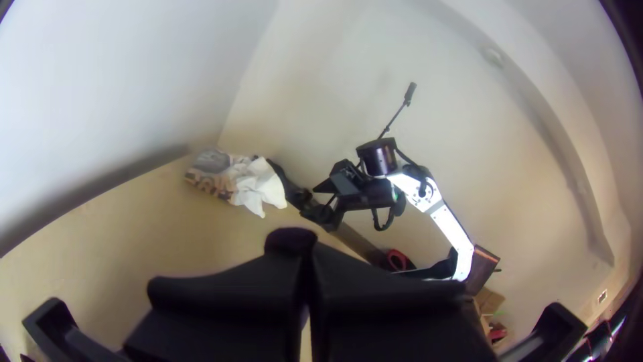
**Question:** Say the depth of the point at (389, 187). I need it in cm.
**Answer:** Close to 39.7 cm.

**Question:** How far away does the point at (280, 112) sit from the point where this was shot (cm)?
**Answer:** Roughly 114.6 cm.

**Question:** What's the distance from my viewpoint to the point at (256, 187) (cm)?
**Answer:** I'd say 69.2 cm.

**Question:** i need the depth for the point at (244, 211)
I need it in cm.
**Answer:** Roughly 69.5 cm from the viewpoint.

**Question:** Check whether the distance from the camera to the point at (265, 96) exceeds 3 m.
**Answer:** No.

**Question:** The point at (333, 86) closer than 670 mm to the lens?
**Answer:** No.

